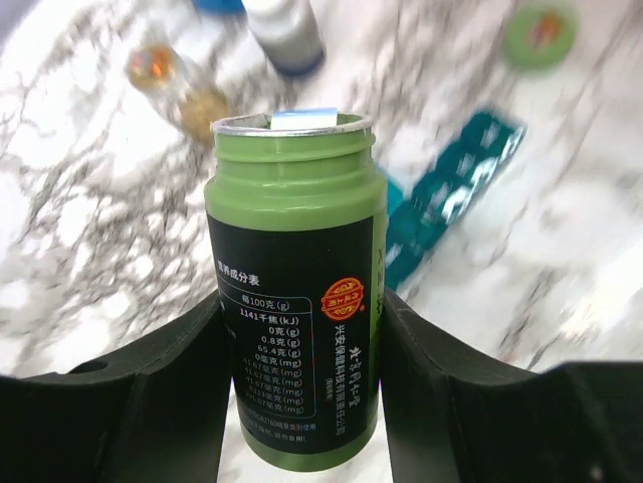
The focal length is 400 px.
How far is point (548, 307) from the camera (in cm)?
28.7
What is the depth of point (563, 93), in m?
0.31
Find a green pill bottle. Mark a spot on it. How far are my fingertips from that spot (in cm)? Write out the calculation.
Where the fingertips would meet: pixel (307, 296), depth ≈ 14.9 cm
Green pill bottle: pixel (295, 198), depth ≈ 8.9 cm
Ahead = object depth - fingertip depth = 8.9 - 14.9 = -6.0 cm
Right of the fingertips ≈ 0.0 cm
Down from the fingertips ≈ -2.9 cm
Total distance = √(ahead² + right² + down²) = √((-6.0)² + 0.0² + (-2.9)²) = 6.7 cm
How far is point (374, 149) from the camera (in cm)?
33.8
